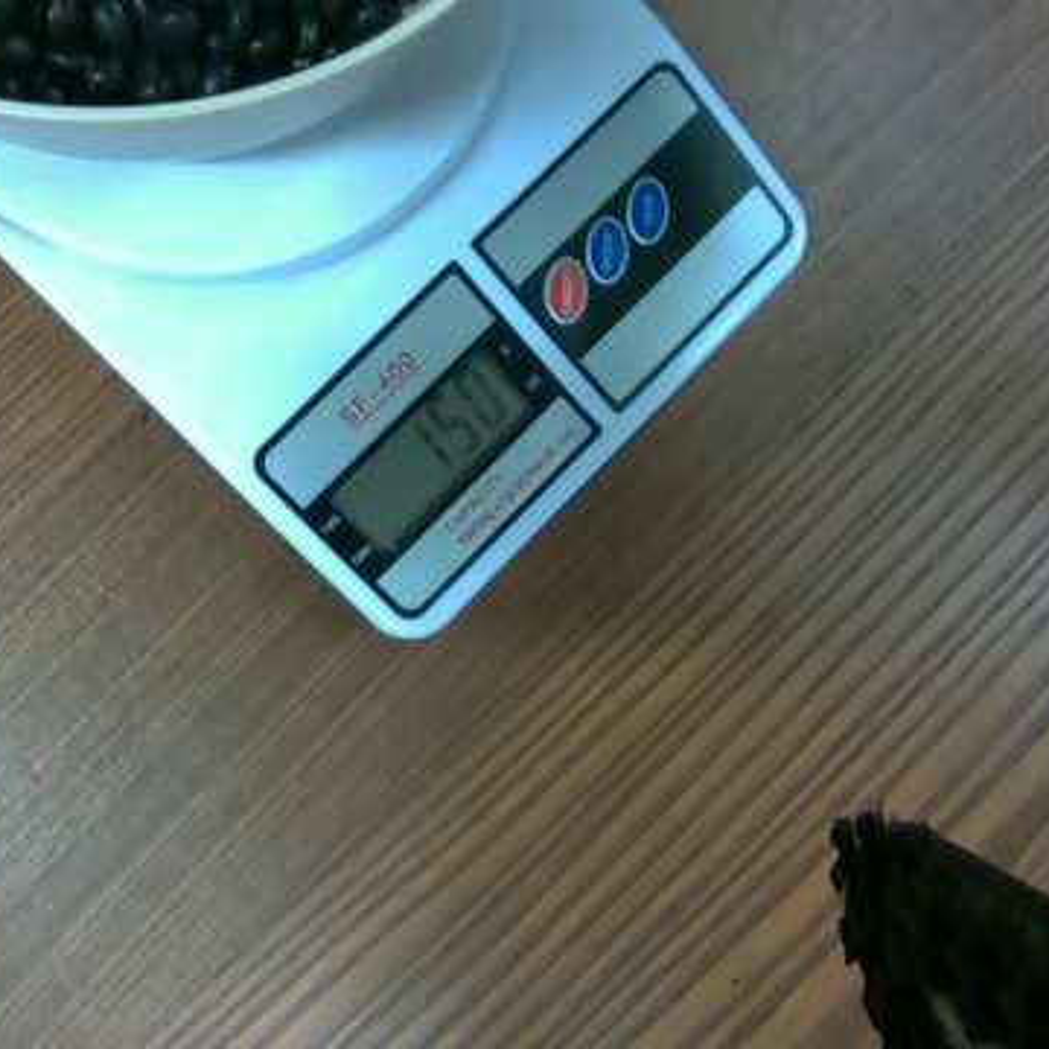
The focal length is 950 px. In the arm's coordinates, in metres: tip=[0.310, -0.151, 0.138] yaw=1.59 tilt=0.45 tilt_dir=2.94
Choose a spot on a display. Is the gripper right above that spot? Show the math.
Display: pixel (435, 450)
Going straight down, the gripper lands at: (362, 647)
Error right in the picture ≈ 0.016 m
Error up in the picture ≈ 0.050 m
Picture right, in the arm's axes = (cos(yaw), sin(yaw)) = (cos(1.59), sin(1.59)) = (-0.019, 1.000)
Picture up, in the arm's axes = (-sin(yaw), cos(yaw)) = (-1.000, -0.019)
Move = error right · picture right + error up · picture up = 0.016 · (-0.019, 1.000) + 0.050 · (-1.000, -0.019) = (-0.050, 0.015) m
Target = tip + move = (0.310, -0.151) + (-0.050, 0.015) = (0.260, -0.136) m
Distance to move = √((-0.050)² + 0.015²) = 0.052 m
Lined up (within 0.02 m)? 0.052 ≥ 0.02, so no
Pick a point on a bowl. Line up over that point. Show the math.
Bowl: pixel (196, 129)
Going straight down, the gripper lands at: (362, 647)
Error right in the picture ≈ -0.029 m
Error up in the picture ≈ 0.093 m
Picture right, in the arm's axes = (cos(yaw), sin(yaw)) = (cos(1.59), sin(1.59)) = (-0.019, 1.000)
Picture up, in the arm's axes = (-sin(yaw), cos(yaw)) = (-1.000, -0.019)
Move = error right · picture right + error up · picture up = -0.029 · (-0.019, 1.000) + 0.093 · (-1.000, -0.019) = (-0.092, -0.031) m
Target = tip + move = (0.310, -0.151) + (-0.092, -0.031) = (0.218, -0.182) m
Distance to move = √((-0.092)² + (-0.031)²) = 0.097 m
Lined up before moving (within 0.02 m)? 0.097 ≥ 0.02, so no
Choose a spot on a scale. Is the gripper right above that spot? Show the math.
Scale: pixel (409, 301)
Going straight down, the gripper lands at: (362, 647)
Error right in the picture ≈ 0.010 m
Error up in the picture ≈ 0.084 m
Picture right, in the arm's axes = (cos(yaw), sin(yaw)) = (cos(1.59), sin(1.59)) = (-0.019, 1.000)
Picture up, in the arm's axes = (-sin(yaw), cos(yaw)) = (-1.000, -0.019)
Move = error right · picture right + error up · picture up = 0.010 · (-0.019, 1.000) + 0.084 · (-1.000, -0.019) = (-0.084, 0.008) m
Target = tip + move = (0.310, -0.151) + (-0.084, 0.008) = (0.226, -0.143) m
Distance to move = √((-0.084)² + 0.008²) = 0.084 m
Lined up (within 0.02 m)? 0.084 ≥ 0.02, so no
